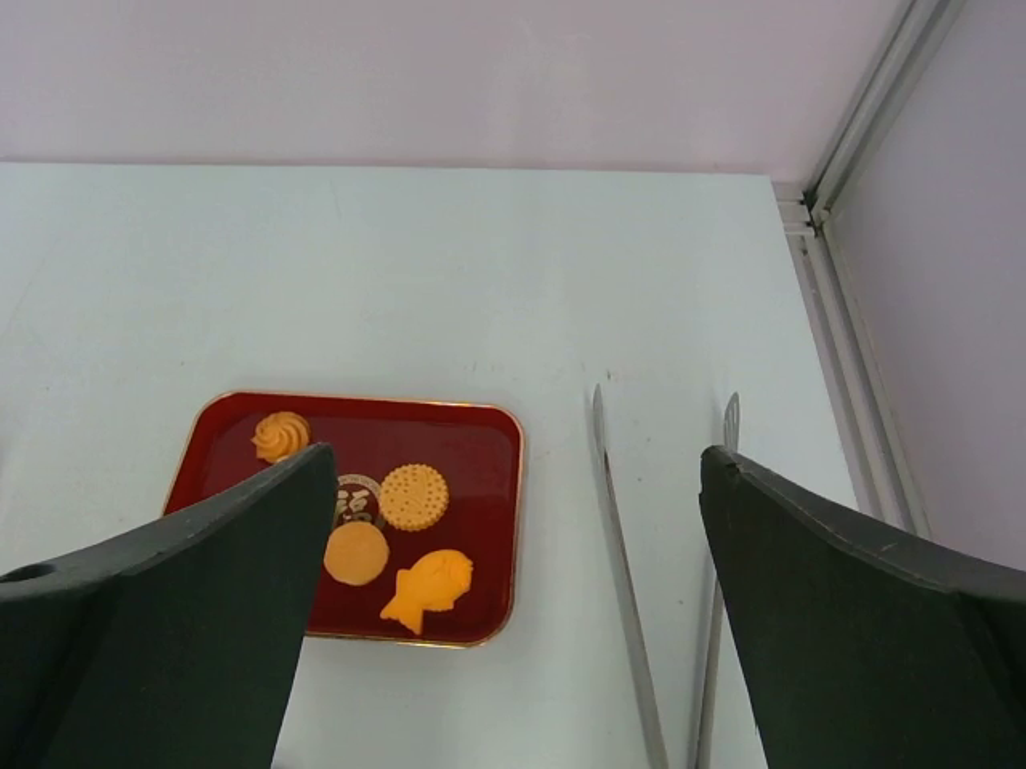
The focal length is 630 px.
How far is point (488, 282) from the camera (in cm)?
53.9
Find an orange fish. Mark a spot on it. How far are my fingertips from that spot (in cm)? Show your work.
Where the fingertips would meet: at (515, 459), depth ~ 14.9 cm
Orange fish: at (436, 580), depth ~ 39.2 cm
Forward = object depth - fingertip depth = 39.2 - 14.9 = 24.3 cm
Right of the fingertips ~ -5.1 cm
Down from the fingertips ~ 10.4 cm
Total distance = sqrt(forward**2 + right**2 + down**2) = sqrt(24.3**2 + (-5.1)**2 + 10.4**2) = 26.9 cm
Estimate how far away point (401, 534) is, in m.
0.423
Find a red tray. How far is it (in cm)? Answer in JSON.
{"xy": [468, 441], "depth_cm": 45.9}
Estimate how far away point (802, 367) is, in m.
0.495
